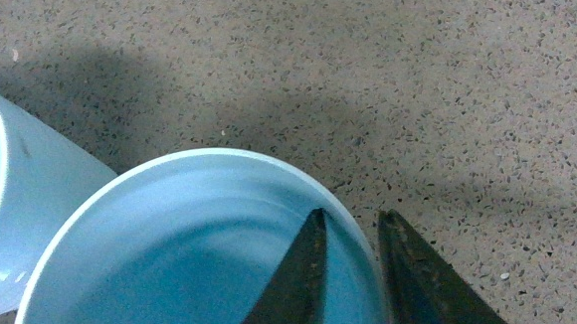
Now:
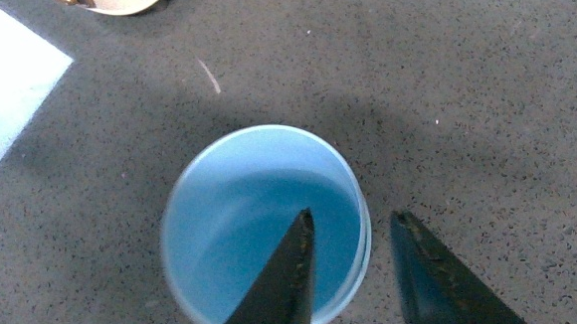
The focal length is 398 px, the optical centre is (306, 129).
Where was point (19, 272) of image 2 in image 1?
out of view
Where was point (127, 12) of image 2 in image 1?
out of view
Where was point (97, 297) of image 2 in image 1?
out of view
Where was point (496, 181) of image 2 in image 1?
[281, 97]
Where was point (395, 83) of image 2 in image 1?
[166, 3]
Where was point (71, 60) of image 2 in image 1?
out of view
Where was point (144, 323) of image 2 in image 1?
out of view
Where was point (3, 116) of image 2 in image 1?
out of view
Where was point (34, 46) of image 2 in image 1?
out of view
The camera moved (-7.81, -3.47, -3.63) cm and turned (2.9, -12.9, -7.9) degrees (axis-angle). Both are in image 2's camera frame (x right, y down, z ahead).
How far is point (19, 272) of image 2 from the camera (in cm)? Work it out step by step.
Match in image 1: out of view, so can't triangulate
Depth by eye: about 28.5 cm
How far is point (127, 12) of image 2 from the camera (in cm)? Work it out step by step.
Match in image 1: out of view, so can't triangulate
Depth by eye: about 32.6 cm
